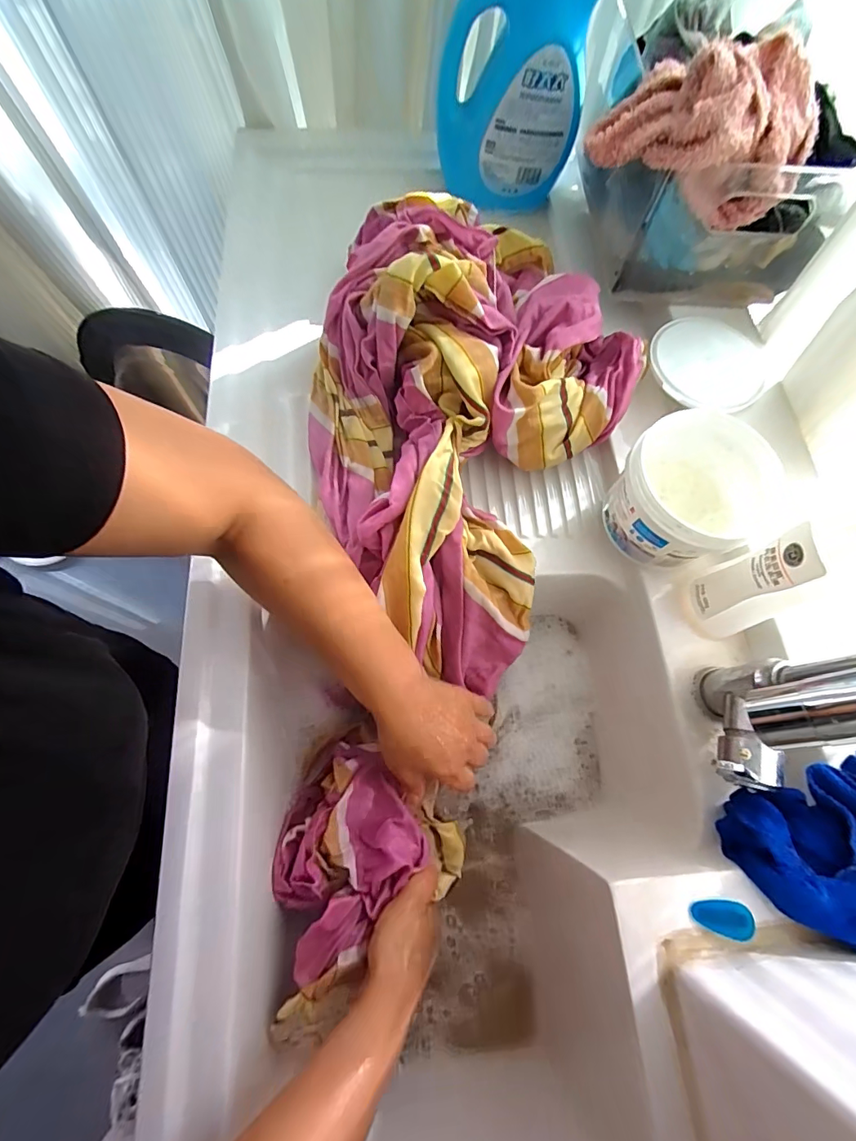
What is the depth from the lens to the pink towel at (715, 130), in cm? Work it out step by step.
Opposite edges: (585, 134), (818, 134)
True size across the view ≈ 20.1 cm
Size in the image = 818 − 585 = 233 px
Focal length ≈ 460 px
Distance = focal length × true size ÷ size in the image = 460 × 20.1 ÷ 233 = 39.7 cm
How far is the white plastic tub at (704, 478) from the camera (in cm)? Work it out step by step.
Opposite edges: (608, 493), (785, 493)
True size across the view ≈ 16.4 cm
Size in the image = 785 − 608 = 177 px
Distance = focal length × true size ÷ size in the image = 460 × 16.4 ÷ 177 = 42.6 cm
